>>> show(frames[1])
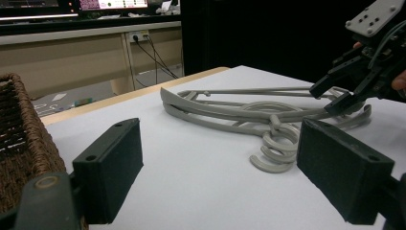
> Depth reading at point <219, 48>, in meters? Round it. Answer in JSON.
{"value_m": 1.5}
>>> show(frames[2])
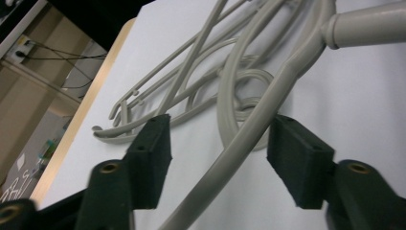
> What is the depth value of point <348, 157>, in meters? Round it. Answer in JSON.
{"value_m": 0.2}
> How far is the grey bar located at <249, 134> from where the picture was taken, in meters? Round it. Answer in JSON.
{"value_m": 0.1}
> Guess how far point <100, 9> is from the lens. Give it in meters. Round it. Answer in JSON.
{"value_m": 1.2}
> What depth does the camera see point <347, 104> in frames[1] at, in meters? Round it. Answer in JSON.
{"value_m": 0.3}
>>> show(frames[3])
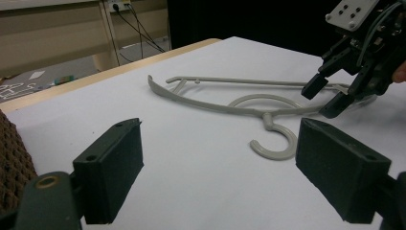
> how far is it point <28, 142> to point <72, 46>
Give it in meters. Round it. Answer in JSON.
{"value_m": 1.4}
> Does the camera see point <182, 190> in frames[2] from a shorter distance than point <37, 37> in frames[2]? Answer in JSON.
{"value": true}
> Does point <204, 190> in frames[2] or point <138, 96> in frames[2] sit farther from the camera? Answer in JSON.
{"value": "point <138, 96> in frames[2]"}
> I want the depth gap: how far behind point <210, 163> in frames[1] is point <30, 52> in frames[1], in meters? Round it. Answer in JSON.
{"value_m": 1.0}
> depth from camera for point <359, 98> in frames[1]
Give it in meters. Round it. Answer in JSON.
{"value_m": 0.3}
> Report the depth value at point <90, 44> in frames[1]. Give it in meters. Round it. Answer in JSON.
{"value_m": 1.4}
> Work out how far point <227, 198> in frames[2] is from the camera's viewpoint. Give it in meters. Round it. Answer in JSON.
{"value_m": 0.2}
